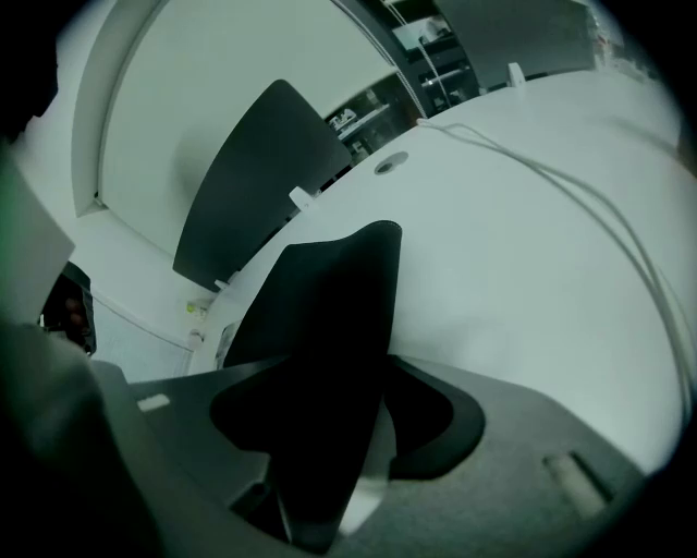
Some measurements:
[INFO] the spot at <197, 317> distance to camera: 603 millimeters.
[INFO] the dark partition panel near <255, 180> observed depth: 332 millimeters.
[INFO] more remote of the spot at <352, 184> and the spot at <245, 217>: The spot at <245, 217>.
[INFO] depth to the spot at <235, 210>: 382 millimeters.
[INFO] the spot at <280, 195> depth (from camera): 371 millimeters.
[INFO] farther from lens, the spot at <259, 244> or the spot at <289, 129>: The spot at <259, 244>.
